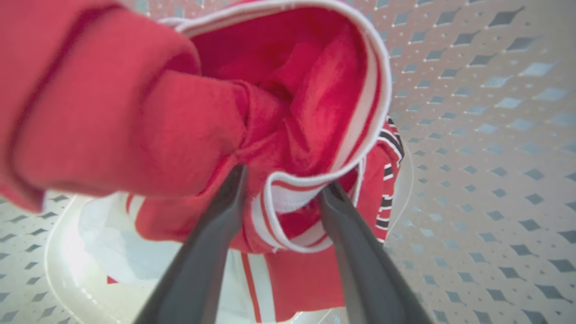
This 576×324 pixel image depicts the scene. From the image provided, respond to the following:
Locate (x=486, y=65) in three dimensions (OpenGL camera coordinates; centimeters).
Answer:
(8.4, 3.8, -8.9)

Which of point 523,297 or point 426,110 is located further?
point 426,110

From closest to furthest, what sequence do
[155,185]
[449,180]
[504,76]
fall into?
[155,185]
[504,76]
[449,180]

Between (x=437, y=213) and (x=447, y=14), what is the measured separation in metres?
0.12

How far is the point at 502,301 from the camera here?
0.313 feet

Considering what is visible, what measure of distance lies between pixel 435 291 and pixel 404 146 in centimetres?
9.5

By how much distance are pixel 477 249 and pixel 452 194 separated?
0.115ft

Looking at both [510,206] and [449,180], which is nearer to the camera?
[510,206]

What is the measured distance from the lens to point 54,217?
0.405ft

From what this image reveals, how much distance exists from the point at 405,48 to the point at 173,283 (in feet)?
0.45

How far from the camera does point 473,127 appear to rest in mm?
112

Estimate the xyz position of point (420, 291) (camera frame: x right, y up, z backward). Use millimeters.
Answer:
(80, -83, -130)

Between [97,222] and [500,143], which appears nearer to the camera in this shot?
[500,143]

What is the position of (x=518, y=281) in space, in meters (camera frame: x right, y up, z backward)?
(0.106, -0.058, -0.094)

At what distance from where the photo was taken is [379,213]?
120mm

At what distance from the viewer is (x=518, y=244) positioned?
0.10 m

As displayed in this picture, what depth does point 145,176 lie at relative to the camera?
0.06 meters

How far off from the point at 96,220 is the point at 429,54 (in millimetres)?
207

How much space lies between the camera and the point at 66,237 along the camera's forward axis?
0.441ft

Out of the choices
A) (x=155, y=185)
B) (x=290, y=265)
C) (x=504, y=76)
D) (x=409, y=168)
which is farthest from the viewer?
(x=409, y=168)

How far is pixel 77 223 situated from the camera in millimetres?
136

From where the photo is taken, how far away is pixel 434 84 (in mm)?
114

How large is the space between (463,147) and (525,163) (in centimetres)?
2.9
